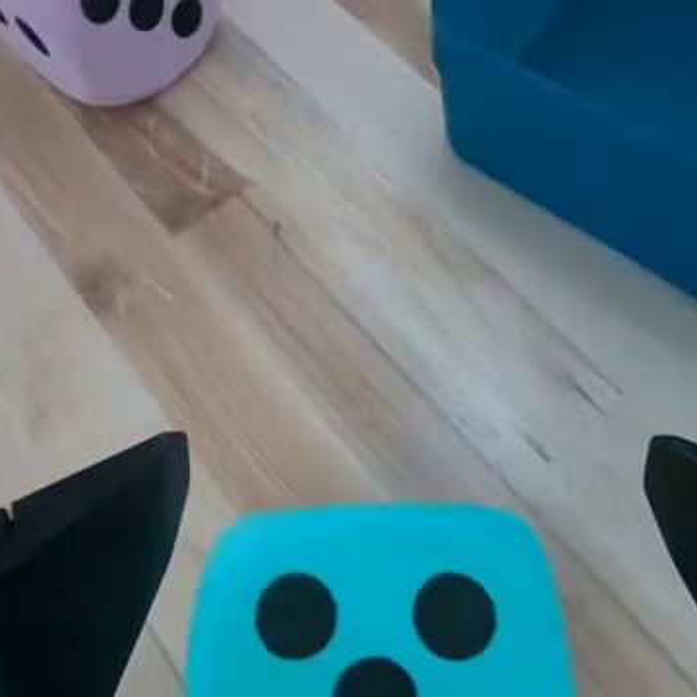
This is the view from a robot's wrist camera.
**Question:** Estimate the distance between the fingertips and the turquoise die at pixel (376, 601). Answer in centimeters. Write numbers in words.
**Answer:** Four centimetres

